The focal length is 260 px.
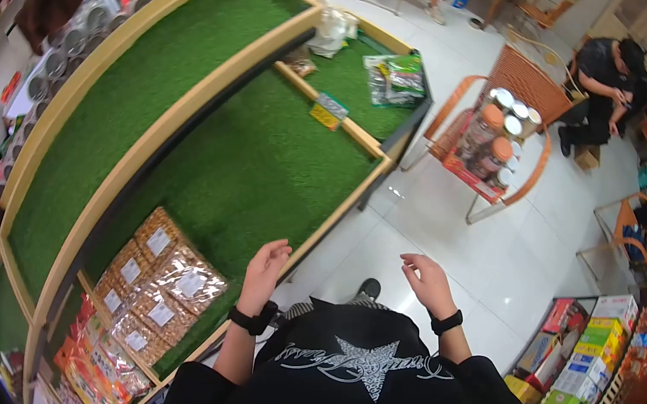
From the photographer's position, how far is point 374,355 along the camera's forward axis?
11.10 inches

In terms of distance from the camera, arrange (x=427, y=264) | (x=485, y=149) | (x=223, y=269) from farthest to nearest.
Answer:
(x=485, y=149) > (x=223, y=269) > (x=427, y=264)

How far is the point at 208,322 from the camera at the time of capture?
740 mm

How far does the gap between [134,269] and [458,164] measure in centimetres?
131.4

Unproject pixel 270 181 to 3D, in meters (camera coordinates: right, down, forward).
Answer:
(-0.174, -0.067, 0.849)

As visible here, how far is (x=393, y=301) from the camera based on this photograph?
1.371 metres

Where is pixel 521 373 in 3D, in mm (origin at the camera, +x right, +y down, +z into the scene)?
(1170, 1121, 1002)

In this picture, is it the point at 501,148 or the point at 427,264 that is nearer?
the point at 427,264

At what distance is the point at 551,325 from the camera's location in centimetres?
107.6

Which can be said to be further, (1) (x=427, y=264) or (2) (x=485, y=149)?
(2) (x=485, y=149)

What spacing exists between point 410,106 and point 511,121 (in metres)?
0.438

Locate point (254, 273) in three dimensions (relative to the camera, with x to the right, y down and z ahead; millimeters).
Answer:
(-113, 118, 406)

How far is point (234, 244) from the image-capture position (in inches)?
31.56

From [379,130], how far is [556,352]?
172.9 cm

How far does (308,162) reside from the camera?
0.867 m

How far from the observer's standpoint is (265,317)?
0.423 m

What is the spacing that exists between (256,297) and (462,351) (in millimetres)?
361

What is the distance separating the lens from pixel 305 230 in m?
0.824

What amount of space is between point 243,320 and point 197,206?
22.04 inches

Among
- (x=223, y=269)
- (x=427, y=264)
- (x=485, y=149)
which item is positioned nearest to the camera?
(x=427, y=264)

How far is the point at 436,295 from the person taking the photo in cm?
40.5

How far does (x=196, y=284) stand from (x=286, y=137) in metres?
0.565
